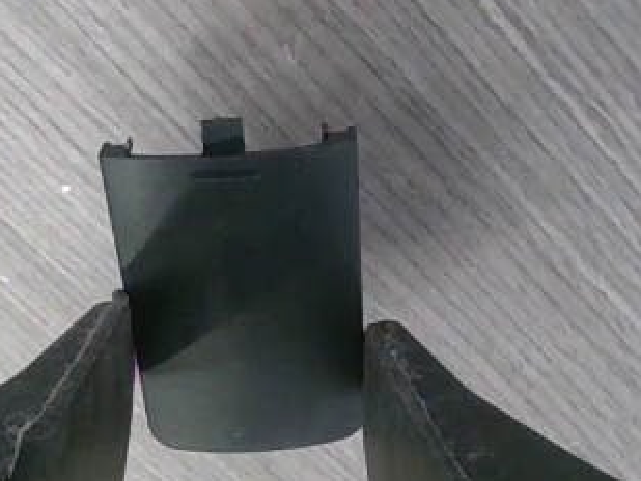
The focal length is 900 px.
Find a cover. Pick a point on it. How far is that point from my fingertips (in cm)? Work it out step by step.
Where the fingertips would meet: at (247, 330), depth ≈ 14.9 cm
Cover: at (239, 289), depth ≈ 13.9 cm
Forward = object depth − fingertip depth = 13.9 − 14.9 = -1.0 cm
Right of the fingertips ≈ -0.1 cm
Down from the fingertips ≈ -0.8 cm
Straight-line distance = √(forward² + right² + down²) = √((-1.0)² + (-0.1)² + (-0.8)²) = 1.3 cm
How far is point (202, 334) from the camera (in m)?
0.143
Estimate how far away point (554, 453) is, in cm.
8.8
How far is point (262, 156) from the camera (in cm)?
13.0
